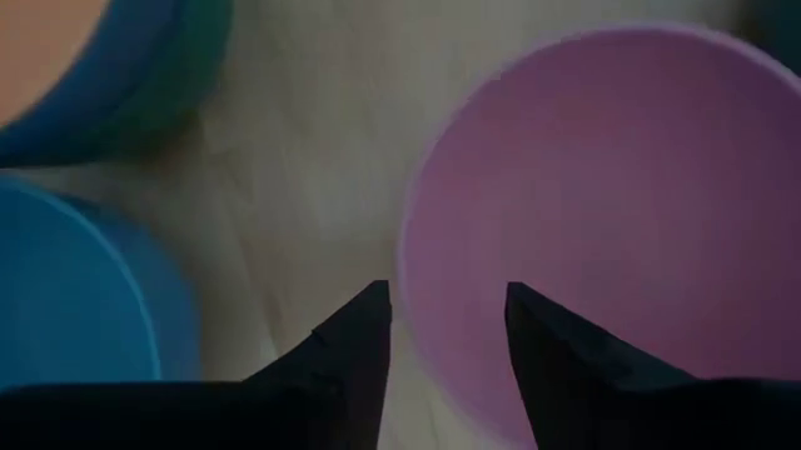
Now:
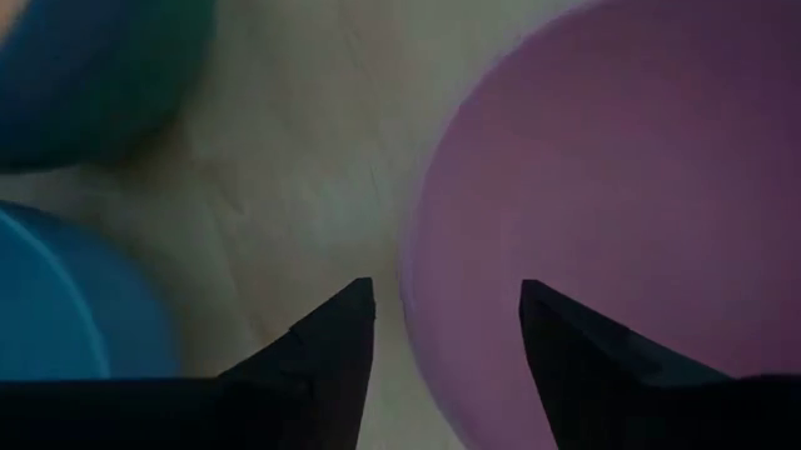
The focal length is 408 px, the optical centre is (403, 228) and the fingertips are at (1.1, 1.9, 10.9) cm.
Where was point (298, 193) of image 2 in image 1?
[303, 185]
